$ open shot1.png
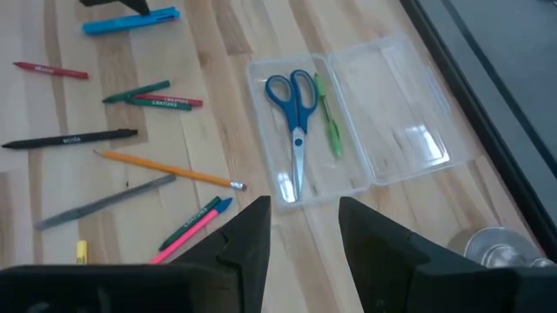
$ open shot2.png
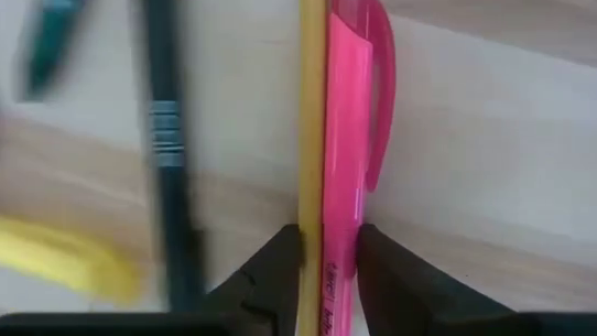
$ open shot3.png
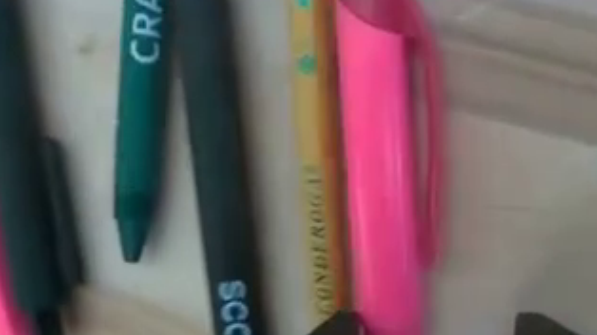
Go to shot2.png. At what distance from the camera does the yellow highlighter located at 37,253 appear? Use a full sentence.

The yellow highlighter located at 37,253 lies at roughly 4.4 in from the camera.

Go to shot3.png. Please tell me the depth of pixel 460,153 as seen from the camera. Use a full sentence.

In camera coordinates, pixel 460,153 has a depth of 4.2 in.

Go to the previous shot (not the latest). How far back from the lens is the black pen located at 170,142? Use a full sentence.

Along the camera's viewing axis, the black pen located at 170,142 is 4.0 in out.

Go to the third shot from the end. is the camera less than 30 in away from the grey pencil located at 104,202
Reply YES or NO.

YES.

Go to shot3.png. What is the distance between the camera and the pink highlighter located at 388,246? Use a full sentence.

Seen from the camera, the pink highlighter located at 388,246 lies at a depth of 4.1 in.

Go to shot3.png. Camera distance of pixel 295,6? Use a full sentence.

Pixel 295,6 appears at a camera distance of 4.4 in.

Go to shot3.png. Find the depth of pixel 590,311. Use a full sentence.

The range from the camera to pixel 590,311 is 4.0 in.

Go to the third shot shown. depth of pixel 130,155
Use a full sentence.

Pixel 130,155 lies at roughly 4.8 in from the camera.

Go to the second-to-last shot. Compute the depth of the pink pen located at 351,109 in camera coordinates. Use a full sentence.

The distance between the camera and the pink pen located at 351,109 comes out to 3.4 in.

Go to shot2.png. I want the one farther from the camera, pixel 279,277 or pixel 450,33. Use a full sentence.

Of pixel 279,277 and pixel 450,33, the more distant from the viewpoint is pixel 450,33.

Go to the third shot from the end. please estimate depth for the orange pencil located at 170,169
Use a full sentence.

The z-distance from the camera to the orange pencil located at 170,169 is 13.8 in.

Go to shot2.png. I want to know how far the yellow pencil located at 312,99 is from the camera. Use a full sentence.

Seen from the camera, the yellow pencil located at 312,99 lies at a depth of 3.6 in.

